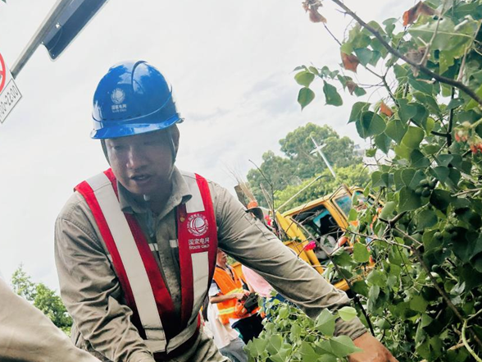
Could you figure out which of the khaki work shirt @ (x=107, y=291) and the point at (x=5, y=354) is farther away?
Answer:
The khaki work shirt @ (x=107, y=291) is the more distant one.
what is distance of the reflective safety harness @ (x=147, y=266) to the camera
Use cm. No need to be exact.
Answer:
188 centimetres.
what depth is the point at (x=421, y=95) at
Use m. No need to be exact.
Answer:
1.28 metres or so.
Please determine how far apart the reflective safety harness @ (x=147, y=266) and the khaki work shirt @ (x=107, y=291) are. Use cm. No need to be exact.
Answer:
Roughly 14 centimetres.
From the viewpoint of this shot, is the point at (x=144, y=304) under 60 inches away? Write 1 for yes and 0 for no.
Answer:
0
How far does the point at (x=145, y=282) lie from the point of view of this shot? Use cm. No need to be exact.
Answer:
Approximately 187 centimetres.
